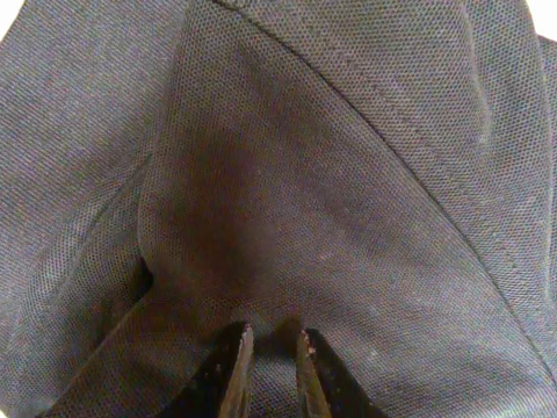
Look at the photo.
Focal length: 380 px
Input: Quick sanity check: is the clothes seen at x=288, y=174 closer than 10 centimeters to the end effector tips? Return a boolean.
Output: true
